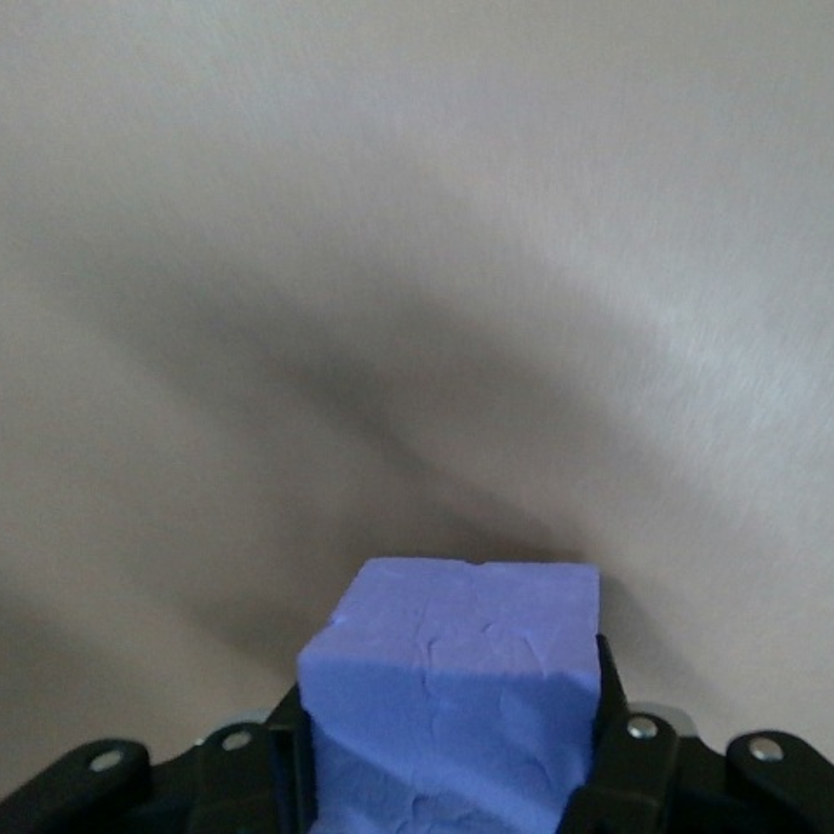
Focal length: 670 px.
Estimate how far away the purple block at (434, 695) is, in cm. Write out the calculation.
Real size ~ 5.4 cm
Endpoints: (303, 695), (598, 695)
Size in pixels = 598 - 303 = 295 px
Distance from the camera = focal length * real size / size in pixels = 670 * 5.4 / 295 = 12.3 cm
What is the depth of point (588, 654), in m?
0.128
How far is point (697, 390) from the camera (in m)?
0.171
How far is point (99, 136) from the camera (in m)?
0.178
